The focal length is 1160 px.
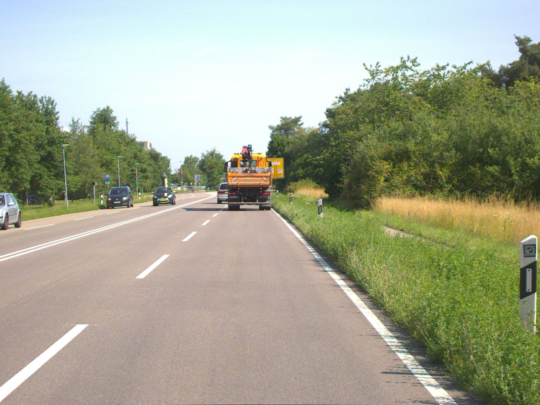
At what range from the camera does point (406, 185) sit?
56262 mm

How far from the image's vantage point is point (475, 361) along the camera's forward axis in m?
8.89

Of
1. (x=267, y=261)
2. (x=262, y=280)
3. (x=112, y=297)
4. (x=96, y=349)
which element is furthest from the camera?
(x=267, y=261)

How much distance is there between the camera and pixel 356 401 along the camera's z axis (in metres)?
8.08

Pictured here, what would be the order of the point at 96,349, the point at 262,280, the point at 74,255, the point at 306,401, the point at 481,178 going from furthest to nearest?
the point at 481,178 → the point at 74,255 → the point at 262,280 → the point at 96,349 → the point at 306,401

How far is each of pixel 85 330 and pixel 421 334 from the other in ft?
11.3

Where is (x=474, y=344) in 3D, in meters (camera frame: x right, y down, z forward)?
(1.58, 1.09, 8.95)

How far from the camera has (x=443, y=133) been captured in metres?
57.7

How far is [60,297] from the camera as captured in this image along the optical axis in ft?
50.0

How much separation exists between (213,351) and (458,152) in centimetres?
4628

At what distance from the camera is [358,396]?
8.39m

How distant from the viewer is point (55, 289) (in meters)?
16.3

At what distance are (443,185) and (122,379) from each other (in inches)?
1880

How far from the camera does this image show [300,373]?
9428 millimetres

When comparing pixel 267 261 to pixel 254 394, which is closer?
pixel 254 394

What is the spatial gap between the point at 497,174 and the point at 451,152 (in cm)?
355

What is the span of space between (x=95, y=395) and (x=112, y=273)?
10.9m

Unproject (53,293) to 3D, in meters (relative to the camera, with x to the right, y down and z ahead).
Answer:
(-2.97, 1.25, 15.89)

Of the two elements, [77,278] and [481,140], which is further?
[481,140]

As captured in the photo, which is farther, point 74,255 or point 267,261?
point 74,255

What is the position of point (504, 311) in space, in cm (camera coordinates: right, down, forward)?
(212, 98, 1046)

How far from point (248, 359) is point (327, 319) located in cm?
313

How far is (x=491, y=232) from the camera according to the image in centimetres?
3021
